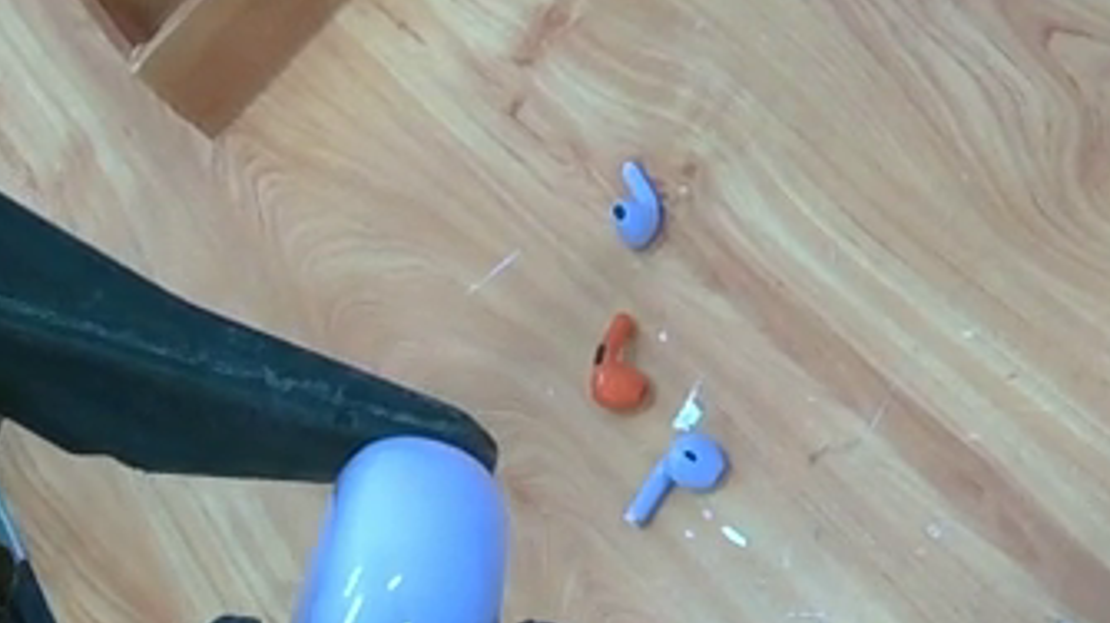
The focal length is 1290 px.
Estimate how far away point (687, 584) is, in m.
0.37
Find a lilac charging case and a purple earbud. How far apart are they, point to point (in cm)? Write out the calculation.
Lilac charging case: pixel (402, 584), depth ≈ 13.1 cm
Purple earbud: pixel (697, 462), depth ≈ 36.8 cm
Gap in the image plane ≈ 7.9 cm
Depth gap = 36.8 − 13.1 = 23.7 cm
Total distance = √(gap in the image plane² + depth gap²) = √(7.9² + 23.7²) = 25.0 cm
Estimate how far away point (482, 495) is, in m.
0.14
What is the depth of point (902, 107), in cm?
38.2
